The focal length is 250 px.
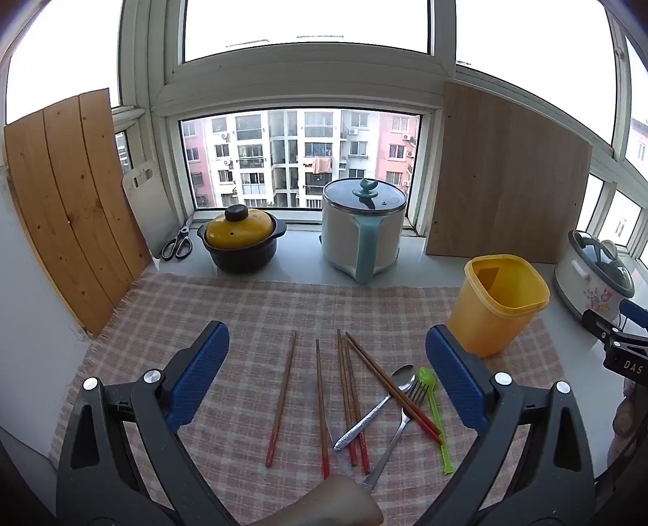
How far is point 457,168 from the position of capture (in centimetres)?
46.6

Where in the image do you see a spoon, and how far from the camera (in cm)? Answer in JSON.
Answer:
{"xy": [377, 405], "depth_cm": 29.1}

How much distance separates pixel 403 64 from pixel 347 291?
0.487m

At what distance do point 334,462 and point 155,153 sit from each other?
2.447ft

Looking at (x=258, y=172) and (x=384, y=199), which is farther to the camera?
(x=258, y=172)

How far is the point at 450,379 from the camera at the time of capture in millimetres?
82

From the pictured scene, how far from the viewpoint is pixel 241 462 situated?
0.709 ft

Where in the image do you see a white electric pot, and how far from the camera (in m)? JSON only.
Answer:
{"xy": [363, 227], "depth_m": 0.403}

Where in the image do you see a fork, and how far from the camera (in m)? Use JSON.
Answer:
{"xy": [405, 417], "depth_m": 0.270}

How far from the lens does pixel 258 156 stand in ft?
1.971

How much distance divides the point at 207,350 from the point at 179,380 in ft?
0.073

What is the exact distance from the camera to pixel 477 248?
54.8 centimetres

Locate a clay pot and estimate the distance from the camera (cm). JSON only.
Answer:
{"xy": [242, 243], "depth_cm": 45.5}

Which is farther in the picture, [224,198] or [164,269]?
[224,198]

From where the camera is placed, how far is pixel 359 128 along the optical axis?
54.9 centimetres

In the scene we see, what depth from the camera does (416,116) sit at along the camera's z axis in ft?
1.658

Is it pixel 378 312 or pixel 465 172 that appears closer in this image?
pixel 378 312

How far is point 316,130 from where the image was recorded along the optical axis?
557 mm

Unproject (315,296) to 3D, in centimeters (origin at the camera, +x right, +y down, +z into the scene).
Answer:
(-1.7, 7.6, 45.4)

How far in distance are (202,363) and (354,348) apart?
317 mm

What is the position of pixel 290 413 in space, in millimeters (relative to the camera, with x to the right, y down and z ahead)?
(-46, 209, 280)

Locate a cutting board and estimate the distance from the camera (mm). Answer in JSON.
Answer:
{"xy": [148, 202], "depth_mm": 494}
